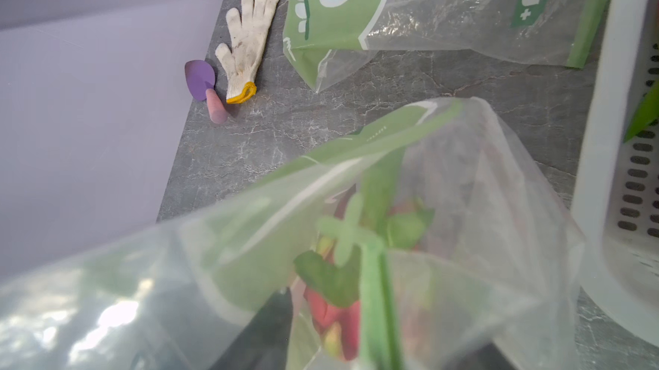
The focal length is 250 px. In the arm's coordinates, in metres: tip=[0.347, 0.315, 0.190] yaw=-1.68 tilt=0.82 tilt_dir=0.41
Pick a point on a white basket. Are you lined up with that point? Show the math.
White basket: at (620, 190)
Where the gripper would land if lowered straight down: (446, 255)
Offset right in the image ≈ 0.134 m
Offset up in the image ≈ 0.052 m
Image right, in the arm's axes = (cos(yaw), sin(yaw)) = (cos(-1.68), sin(-1.68)) = (-0.109, -0.994)
Image up, in the arm's axes = (-sin(yaw), cos(yaw)) = (0.994, -0.109)
Move = offset right · image right + offset up · image up = 0.134 · (-0.109, -0.994) + 0.052 · (0.994, -0.109) = (0.037, -0.139) m
Goal = tip + move = (0.347, 0.315) + (0.037, -0.139) = (0.384, 0.176) m
Distance to move = √(0.037² + (-0.139)²) = 0.144 m
Lined up (within 0.02 m)? 0.144 ≥ 0.02, so no
